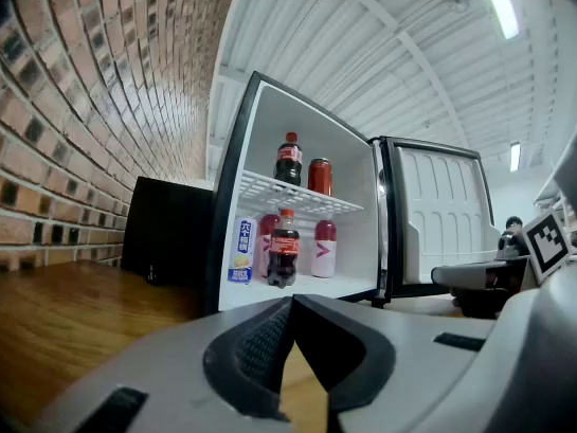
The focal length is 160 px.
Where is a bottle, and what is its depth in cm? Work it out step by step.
Pixel: (284, 249)
Endpoints: (270, 247), (297, 250)
Apparent size = sqrt((297 - 270)^2 + (250 - 247)^2) = 27 px
Actual size: about 5.4 cm
Depth = focal length * actual size / apparent size = 160 * 5.4 / 27 = 32.0 cm
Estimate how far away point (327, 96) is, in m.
1.82
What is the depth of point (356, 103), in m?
1.84
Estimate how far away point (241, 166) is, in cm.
23.3
